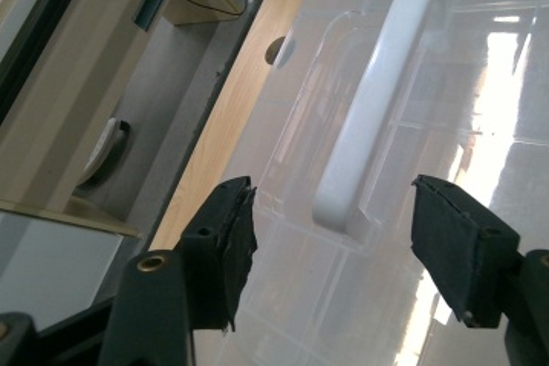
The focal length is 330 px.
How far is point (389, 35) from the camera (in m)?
0.112
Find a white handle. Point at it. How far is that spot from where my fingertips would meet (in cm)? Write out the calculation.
Where the fingertips would meet: at (328, 203), depth ≈ 11.4 cm
White handle: at (334, 201), depth ≈ 10.4 cm
Ahead = object depth - fingertip depth = 10.4 - 11.4 = -1.0 cm
Right of the fingertips ≈ 0.1 cm
Down from the fingertips ≈ -0.1 cm
Total distance = sqrt(ahead^2 + right^2 + down^2) = sqrt((-1.0)^2 + 0.1^2 + (-0.1)^2) = 1.0 cm
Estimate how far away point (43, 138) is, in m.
1.134
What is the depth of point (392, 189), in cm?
30.1
